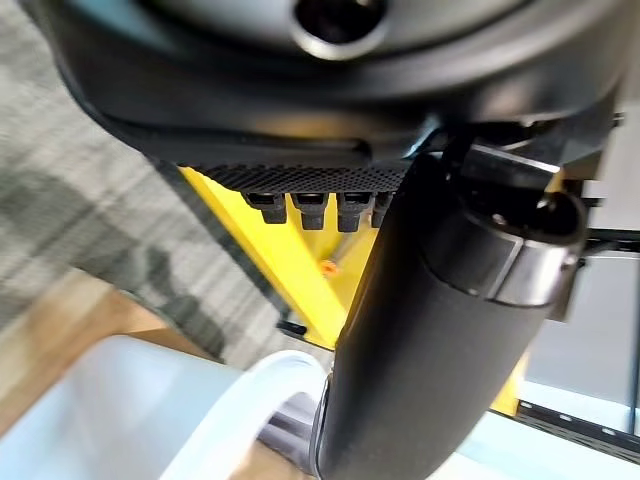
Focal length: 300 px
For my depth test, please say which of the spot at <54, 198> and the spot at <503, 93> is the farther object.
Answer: The spot at <54, 198>.
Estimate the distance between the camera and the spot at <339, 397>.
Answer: 8.6cm.
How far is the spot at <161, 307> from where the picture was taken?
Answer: 65.9cm.
